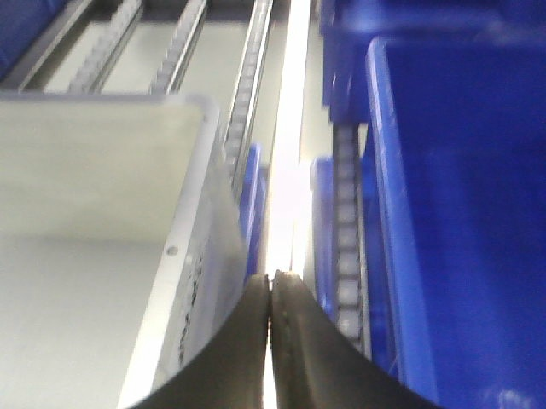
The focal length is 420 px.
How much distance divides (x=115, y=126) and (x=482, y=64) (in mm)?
397

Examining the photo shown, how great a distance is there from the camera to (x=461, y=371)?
40.3 cm

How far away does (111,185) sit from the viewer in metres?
0.415

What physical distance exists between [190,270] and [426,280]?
0.302 metres

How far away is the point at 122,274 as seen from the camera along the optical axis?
0.478m

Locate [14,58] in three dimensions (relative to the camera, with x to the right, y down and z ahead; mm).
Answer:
(-466, -240, 764)

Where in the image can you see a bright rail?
(290,170)

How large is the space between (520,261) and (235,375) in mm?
495

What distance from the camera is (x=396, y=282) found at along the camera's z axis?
0.937 feet

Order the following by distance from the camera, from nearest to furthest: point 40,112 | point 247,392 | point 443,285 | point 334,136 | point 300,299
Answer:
1. point 247,392
2. point 300,299
3. point 40,112
4. point 443,285
5. point 334,136

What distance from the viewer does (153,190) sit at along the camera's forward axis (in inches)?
16.22

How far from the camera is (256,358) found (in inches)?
3.15

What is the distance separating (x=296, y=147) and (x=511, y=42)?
272 mm

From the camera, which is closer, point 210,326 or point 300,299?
point 300,299

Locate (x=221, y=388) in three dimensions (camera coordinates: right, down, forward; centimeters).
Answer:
(-0.8, 3.1, 6.7)

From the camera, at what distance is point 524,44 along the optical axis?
1.528 ft

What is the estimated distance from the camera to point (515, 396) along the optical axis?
15.23 inches

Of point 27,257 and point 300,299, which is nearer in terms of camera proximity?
point 300,299
